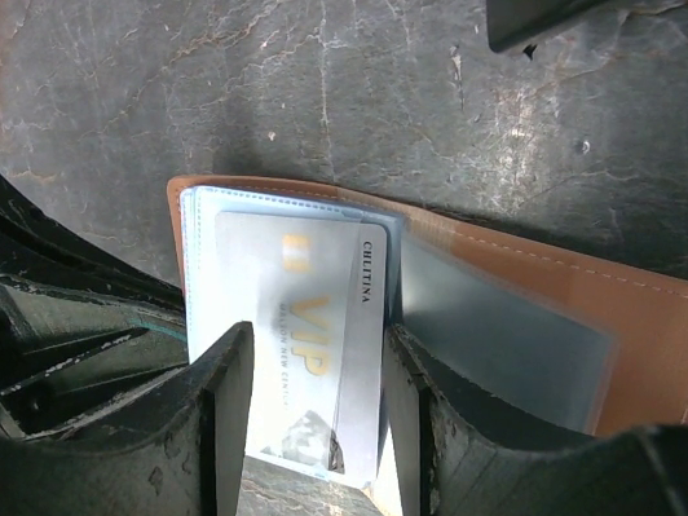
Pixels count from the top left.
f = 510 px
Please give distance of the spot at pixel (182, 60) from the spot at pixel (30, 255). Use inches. 3.4
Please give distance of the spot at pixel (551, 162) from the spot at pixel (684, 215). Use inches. 1.1
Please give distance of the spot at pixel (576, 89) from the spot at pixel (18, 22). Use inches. 10.6
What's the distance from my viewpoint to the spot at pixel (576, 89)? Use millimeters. 110
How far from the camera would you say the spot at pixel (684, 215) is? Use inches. 4.1
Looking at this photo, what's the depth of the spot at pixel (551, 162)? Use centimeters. 11.6
